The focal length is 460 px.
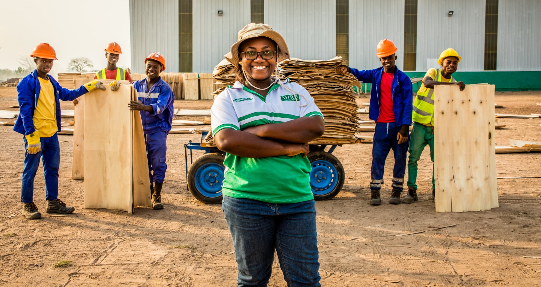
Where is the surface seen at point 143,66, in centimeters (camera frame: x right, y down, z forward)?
(-769, -464, 2789)

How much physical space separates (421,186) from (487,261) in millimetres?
3303

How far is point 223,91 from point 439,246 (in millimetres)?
3110

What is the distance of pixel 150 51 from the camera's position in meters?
27.4

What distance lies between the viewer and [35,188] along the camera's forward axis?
23.6 ft

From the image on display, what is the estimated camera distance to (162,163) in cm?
631

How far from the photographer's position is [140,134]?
5.98m

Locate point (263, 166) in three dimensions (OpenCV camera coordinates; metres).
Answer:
(-0.04, 0.12, 2.49)

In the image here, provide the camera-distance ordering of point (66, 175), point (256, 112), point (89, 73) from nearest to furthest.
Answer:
point (256, 112) → point (66, 175) → point (89, 73)

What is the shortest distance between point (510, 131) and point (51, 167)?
40.8ft

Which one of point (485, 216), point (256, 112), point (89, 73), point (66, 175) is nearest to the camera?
point (256, 112)

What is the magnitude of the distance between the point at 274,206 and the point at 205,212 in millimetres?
3772

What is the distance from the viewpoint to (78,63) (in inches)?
2613

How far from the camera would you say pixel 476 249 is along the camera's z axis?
4535mm

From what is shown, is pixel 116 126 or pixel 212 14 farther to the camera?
pixel 212 14

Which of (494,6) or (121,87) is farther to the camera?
(494,6)

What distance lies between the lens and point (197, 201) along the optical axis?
6684mm

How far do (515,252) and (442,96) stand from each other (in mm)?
2226

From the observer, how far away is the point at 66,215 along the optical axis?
5875 millimetres

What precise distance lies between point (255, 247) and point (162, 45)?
1050 inches

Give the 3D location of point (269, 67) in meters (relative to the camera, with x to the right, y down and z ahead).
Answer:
(0.00, -0.45, 2.71)

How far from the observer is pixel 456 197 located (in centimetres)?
594

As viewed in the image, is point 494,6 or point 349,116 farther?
point 494,6
